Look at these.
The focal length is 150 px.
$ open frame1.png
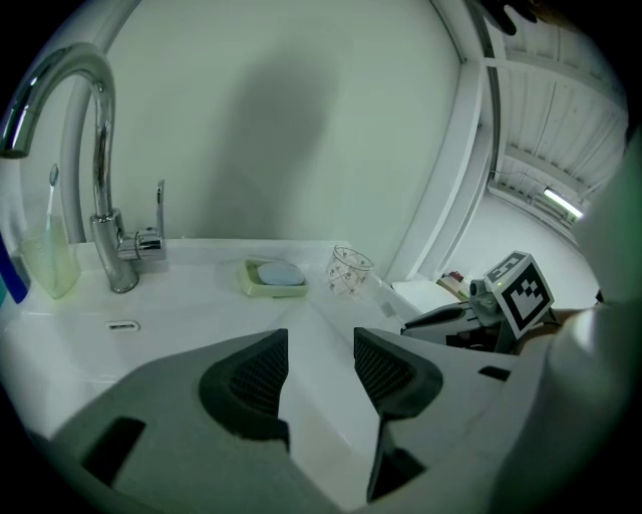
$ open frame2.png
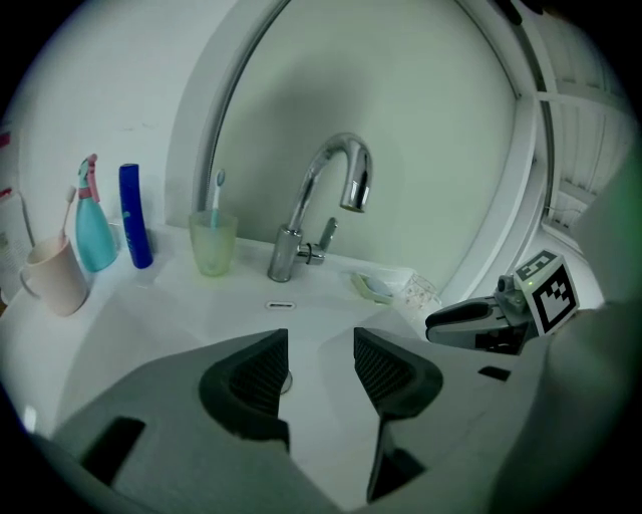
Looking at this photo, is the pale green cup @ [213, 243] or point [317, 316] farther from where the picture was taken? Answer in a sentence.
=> Between the pale green cup @ [213, 243] and point [317, 316], the greater distance from the camera belongs to point [317, 316].
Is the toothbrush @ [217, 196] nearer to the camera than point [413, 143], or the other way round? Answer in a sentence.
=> Comparing point [413, 143] and the toothbrush @ [217, 196], the smaller distance from the camera belongs to the toothbrush @ [217, 196].
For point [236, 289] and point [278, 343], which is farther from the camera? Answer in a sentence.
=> Out of point [236, 289] and point [278, 343], the one further from the camera is point [236, 289].
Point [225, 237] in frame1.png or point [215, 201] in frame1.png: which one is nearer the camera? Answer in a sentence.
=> Of point [215, 201] in frame1.png and point [225, 237] in frame1.png, the one nearer the lens is point [215, 201] in frame1.png.
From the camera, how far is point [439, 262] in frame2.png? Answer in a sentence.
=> Point [439, 262] in frame2.png has a depth from the camera of 807 millimetres.
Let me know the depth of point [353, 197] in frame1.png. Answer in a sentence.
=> The depth of point [353, 197] in frame1.png is 562 millimetres.
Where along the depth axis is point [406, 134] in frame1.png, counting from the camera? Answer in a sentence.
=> The photo places point [406, 134] in frame1.png at a depth of 541 millimetres.
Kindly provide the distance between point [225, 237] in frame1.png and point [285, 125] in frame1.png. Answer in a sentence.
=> The Euclidean distance from point [225, 237] in frame1.png to point [285, 125] in frame1.png measures 333 millimetres.
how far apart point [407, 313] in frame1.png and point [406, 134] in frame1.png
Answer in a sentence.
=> A straight line from point [407, 313] in frame1.png to point [406, 134] in frame1.png would be 771 millimetres long.
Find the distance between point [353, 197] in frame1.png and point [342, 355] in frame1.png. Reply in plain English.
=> Straight-line distance, point [353, 197] in frame1.png to point [342, 355] in frame1.png: 533 millimetres.
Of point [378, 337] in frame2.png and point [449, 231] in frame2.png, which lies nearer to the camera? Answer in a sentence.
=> Of point [378, 337] in frame2.png and point [449, 231] in frame2.png, nearest the camera position is point [378, 337] in frame2.png.
